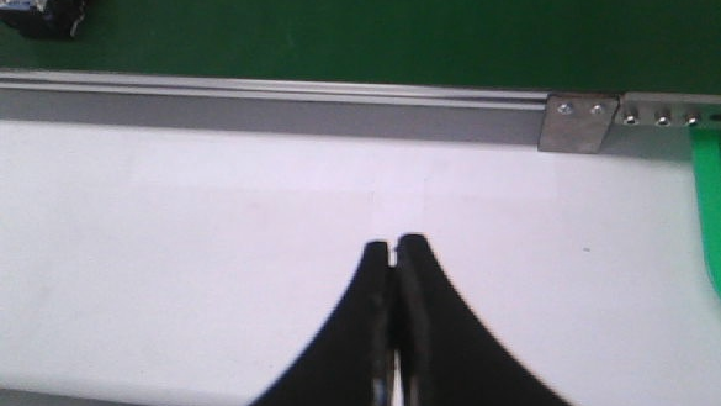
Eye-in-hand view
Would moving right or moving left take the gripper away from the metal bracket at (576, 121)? Left.
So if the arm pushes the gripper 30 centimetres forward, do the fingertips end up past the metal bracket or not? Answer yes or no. Yes.
